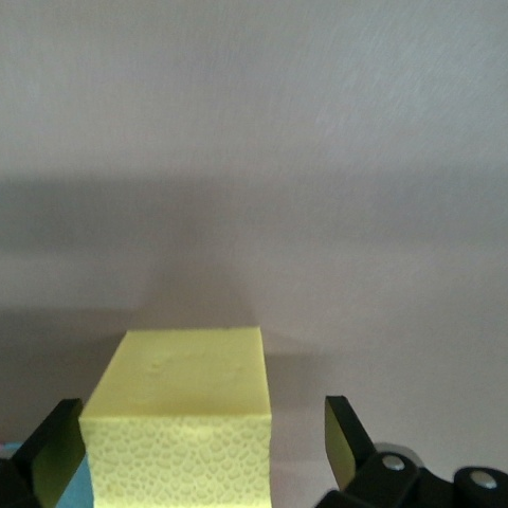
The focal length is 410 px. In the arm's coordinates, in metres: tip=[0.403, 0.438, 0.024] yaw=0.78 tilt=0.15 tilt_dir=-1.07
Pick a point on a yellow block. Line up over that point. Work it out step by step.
Yellow block: pixel (182, 414)
Spot straight below the gripper: (205, 404)
Gap right in the picture: about -0.003 m
Gap up in the picture: about 0.024 m, after correcting for the viewing angle (in raw pixels, the point is below the landing spot)
Picture right, in the arm's axes = (cos(yaw), sin(yaw)) = (cos(0.78), sin(0.78)) = (0.711, 0.703)
Picture up, in the arm's axes = (-sin(yaw), cos(yaw)) = (-0.703, 0.711)
Move = gap right * picture right + gap up * picture up = -0.003 * (0.711, 0.703) + 0.024 * (-0.703, 0.711) = (-0.019, 0.015) m
Goal = tip + move = (0.403, 0.438) + (-0.019, 0.015) = (0.384, 0.453) m
Distance to move = sqrt((-0.019)^2 + 0.015^2) = 0.024 m
Lined up to begin with (within 0.02 m)? 0.024 >= 0.02, so no
